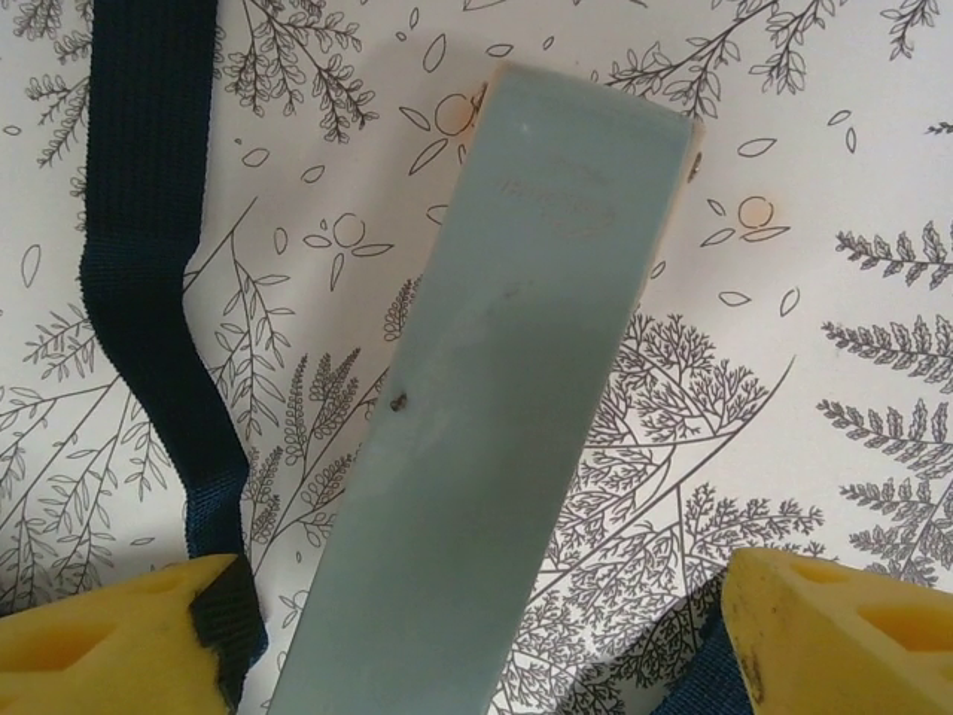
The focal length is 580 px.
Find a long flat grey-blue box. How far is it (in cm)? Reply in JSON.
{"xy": [492, 404], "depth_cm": 8.6}
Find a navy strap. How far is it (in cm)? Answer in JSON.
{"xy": [151, 298], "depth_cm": 14.1}
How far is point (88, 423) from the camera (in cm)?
15.6
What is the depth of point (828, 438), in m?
0.133
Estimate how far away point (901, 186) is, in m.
0.125
